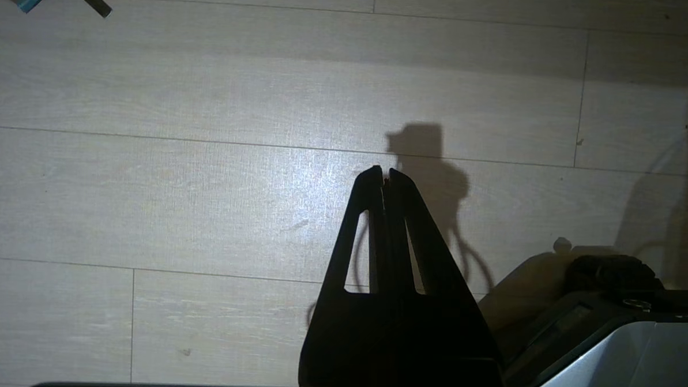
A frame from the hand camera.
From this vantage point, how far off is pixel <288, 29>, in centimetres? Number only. 53.6
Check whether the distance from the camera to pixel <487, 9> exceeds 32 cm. Yes
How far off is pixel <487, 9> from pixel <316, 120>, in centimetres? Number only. 28.7
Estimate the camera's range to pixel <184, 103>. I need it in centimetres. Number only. 55.0
